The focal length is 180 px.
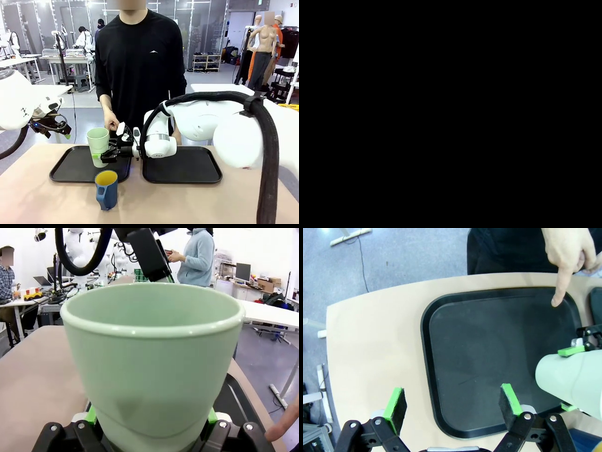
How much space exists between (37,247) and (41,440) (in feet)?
13.46

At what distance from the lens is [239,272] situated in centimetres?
325.4

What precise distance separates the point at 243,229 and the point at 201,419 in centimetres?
483.6

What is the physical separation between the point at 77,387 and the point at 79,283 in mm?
1288

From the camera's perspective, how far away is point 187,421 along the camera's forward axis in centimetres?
7.2

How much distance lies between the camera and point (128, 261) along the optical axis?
356.6 cm

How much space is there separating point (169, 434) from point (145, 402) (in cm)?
2.6

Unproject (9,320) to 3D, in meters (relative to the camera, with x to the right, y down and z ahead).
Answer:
(-1.600, -0.235, 1.610)

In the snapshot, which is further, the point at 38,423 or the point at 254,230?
the point at 254,230

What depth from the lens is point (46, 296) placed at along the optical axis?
4.936ft

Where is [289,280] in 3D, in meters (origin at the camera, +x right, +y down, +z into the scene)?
(3.158, -1.386, 3.012)

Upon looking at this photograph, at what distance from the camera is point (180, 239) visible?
334.1cm

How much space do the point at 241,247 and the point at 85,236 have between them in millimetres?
3798

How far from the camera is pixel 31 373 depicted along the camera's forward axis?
32.0 cm

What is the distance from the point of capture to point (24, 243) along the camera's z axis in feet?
8.30

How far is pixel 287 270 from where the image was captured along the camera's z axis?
3083 mm

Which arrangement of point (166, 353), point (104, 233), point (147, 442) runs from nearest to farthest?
point (166, 353) < point (147, 442) < point (104, 233)

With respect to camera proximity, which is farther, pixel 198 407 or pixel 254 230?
pixel 254 230

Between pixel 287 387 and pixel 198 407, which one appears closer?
pixel 198 407

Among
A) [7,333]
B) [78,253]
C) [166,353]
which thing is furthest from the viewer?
[7,333]

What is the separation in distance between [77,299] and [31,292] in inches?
68.26

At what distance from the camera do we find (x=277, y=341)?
2.88 m

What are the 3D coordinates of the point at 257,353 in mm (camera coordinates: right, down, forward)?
(1647, 197, 2408)
